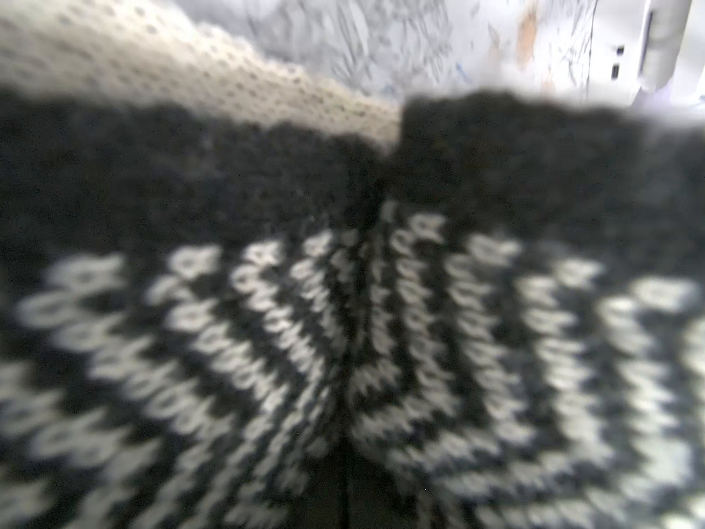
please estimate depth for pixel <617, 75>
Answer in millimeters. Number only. 196
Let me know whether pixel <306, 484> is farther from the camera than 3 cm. yep
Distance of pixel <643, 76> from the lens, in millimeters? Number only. 191
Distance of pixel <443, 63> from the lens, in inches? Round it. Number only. 4
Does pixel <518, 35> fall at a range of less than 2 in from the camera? nope
